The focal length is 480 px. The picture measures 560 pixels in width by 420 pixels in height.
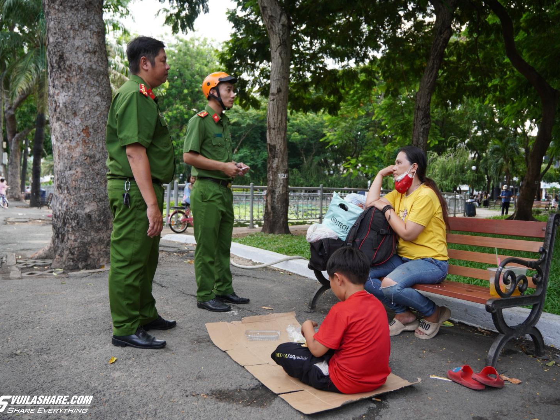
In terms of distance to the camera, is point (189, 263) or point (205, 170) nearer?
point (205, 170)

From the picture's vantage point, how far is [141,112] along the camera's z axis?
10.8 feet

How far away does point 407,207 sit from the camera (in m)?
3.98

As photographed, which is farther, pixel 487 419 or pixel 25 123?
pixel 25 123

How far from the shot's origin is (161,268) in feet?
21.8

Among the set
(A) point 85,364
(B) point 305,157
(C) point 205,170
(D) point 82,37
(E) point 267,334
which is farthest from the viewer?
(B) point 305,157

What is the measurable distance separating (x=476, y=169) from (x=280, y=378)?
4669cm

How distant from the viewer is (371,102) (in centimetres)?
1856

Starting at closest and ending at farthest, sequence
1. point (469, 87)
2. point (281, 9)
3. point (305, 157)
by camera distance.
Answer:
point (281, 9) → point (469, 87) → point (305, 157)

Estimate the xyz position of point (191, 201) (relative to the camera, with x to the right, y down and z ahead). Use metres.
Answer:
(-0.83, -0.08, 4.50)

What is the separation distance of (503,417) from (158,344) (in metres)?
2.27

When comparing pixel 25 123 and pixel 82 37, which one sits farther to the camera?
pixel 25 123

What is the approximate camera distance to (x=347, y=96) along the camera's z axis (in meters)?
15.9

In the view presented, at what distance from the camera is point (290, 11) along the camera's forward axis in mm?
11607

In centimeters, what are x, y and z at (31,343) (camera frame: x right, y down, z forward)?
(-182, 97, 352)

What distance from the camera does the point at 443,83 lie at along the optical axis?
13.3 meters

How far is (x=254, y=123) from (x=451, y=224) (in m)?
35.7

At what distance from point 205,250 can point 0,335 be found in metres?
1.73

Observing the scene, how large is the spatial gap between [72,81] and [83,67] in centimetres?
23

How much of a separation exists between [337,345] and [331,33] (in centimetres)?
1147

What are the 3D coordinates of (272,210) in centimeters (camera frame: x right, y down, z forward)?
(-17, 2, 1071)

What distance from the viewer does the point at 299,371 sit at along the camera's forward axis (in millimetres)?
2858

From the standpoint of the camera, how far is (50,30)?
243 inches
